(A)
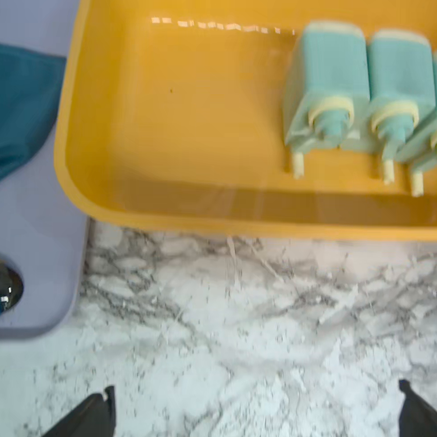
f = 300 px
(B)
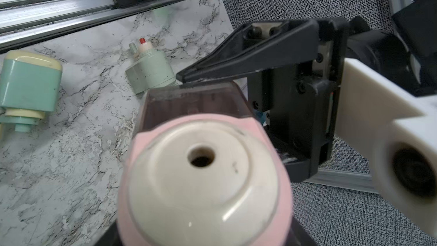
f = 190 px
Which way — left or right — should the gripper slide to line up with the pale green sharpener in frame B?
left

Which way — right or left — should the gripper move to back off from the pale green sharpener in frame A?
left

